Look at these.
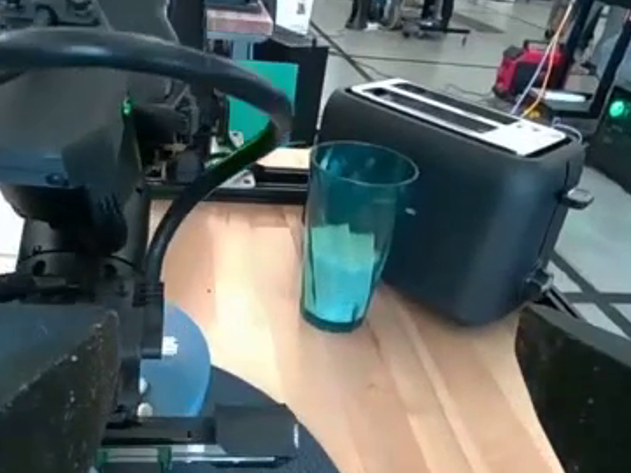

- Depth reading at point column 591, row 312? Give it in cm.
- From the lens, point column 591, row 312 is about 225.6 cm away.
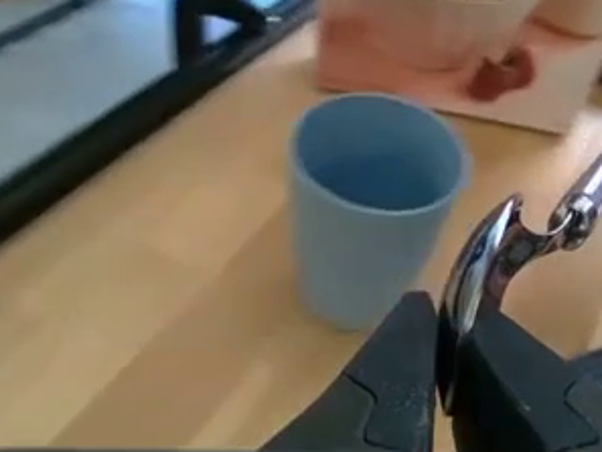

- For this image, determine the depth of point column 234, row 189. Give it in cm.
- The distance between the camera and point column 234, row 189 comes out to 39.7 cm.
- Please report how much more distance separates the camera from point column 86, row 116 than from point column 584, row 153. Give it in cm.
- The depth of point column 86, row 116 exceeds that of point column 584, row 153 by 127.1 cm.
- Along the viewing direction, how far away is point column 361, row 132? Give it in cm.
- By my estimate, point column 361, row 132 is 31.3 cm from the camera.
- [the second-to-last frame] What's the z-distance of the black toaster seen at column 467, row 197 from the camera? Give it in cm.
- The range from the camera to the black toaster seen at column 467, row 197 is 51.0 cm.
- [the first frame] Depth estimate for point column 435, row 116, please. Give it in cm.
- The camera is separated from point column 435, row 116 by 54.4 cm.
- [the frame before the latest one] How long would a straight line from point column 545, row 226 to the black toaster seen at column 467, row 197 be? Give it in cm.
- The distance from point column 545, row 226 to the black toaster seen at column 467, row 197 is 7.8 cm.
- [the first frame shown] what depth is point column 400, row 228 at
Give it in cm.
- The distance from the camera to point column 400, row 228 is 56.3 cm.
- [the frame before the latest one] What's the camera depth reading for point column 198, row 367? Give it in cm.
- Relative to the camera, point column 198, row 367 sits at a depth of 38.0 cm.
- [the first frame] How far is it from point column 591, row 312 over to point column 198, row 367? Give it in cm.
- A straight line from point column 591, row 312 to point column 198, row 367 would be 219.0 cm long.
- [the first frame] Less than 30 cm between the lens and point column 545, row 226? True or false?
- False.
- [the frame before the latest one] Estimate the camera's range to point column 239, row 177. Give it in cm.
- The camera depth at point column 239, row 177 is 72.8 cm.
